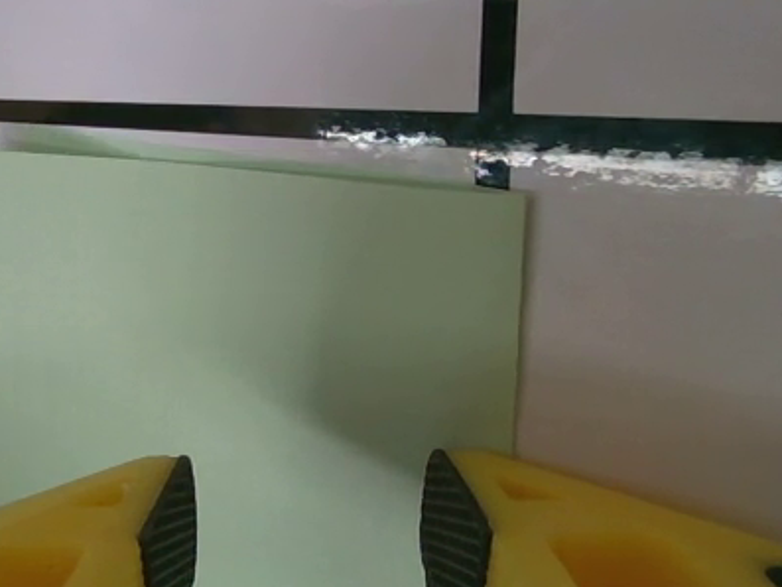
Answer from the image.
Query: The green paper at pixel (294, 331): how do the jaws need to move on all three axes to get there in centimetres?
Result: For the jaws to reach the green paper at pixel (294, 331), they need to travel 0 cm left, 1 cm up and 2 cm forward.
